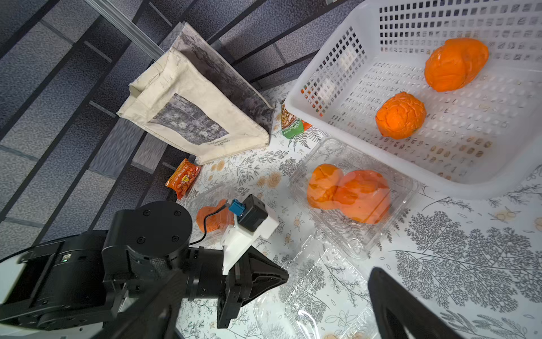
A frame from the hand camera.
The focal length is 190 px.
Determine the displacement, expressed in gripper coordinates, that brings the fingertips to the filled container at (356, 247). 5.2 inches right, then 5.9 inches down, then 6.2 inches forward.
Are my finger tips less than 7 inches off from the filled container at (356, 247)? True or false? False.
